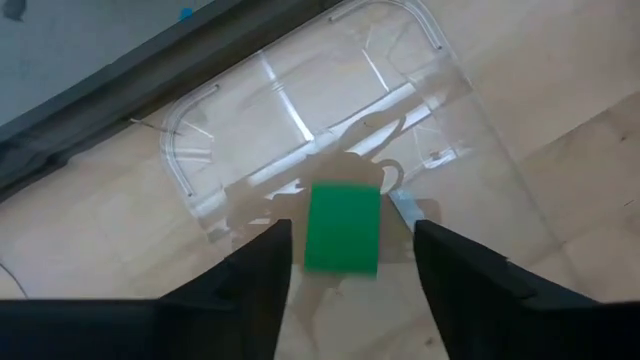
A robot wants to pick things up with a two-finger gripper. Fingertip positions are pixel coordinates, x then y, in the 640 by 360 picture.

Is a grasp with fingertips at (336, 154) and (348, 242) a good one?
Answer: No

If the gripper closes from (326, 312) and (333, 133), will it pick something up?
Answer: Yes

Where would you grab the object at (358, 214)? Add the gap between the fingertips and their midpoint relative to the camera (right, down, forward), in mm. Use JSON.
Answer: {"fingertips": [[283, 221], [396, 225]], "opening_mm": 52, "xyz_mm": [8, 18, 149]}

